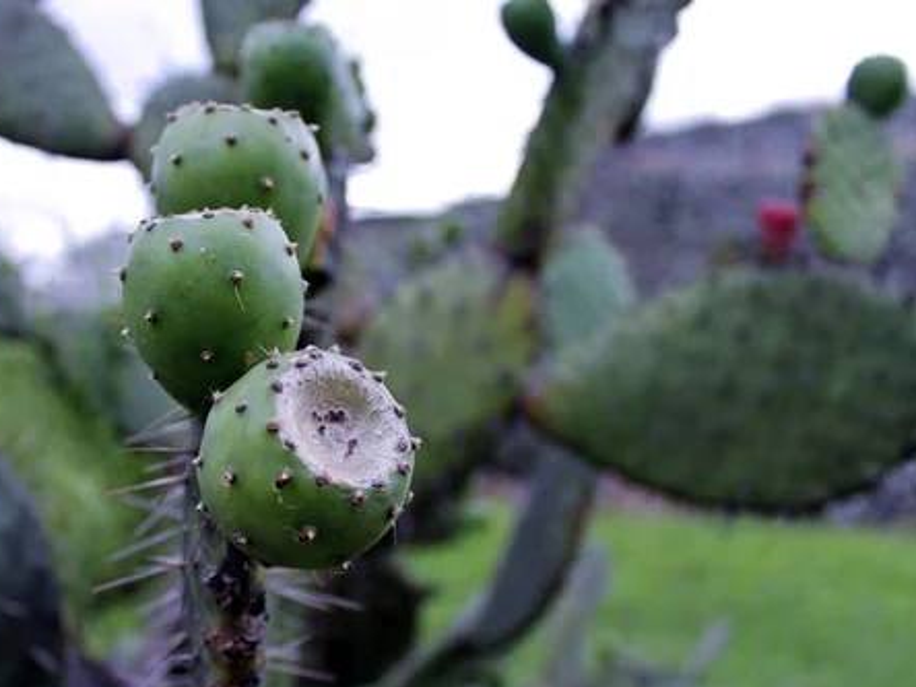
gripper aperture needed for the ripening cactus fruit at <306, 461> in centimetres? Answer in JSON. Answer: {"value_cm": 5.2}
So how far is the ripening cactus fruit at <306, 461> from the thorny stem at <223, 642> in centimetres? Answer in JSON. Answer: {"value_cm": 12.0}
